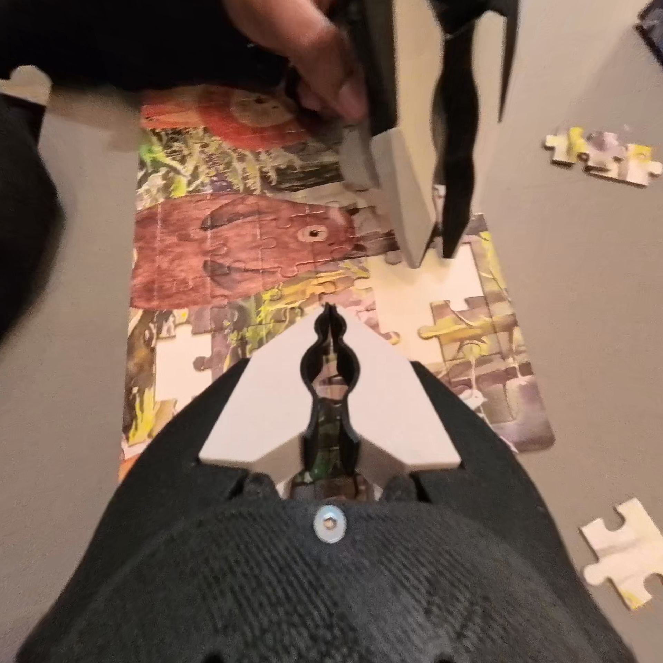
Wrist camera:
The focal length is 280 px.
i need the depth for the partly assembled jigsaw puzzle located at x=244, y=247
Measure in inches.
The camera is 7 in from the partly assembled jigsaw puzzle located at x=244, y=247.
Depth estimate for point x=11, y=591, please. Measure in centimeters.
The depth is 13 cm.
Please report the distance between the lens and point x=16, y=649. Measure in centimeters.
Point x=16, y=649 sits about 12 cm away.
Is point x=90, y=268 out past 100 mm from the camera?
yes
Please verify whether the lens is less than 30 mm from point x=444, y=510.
no
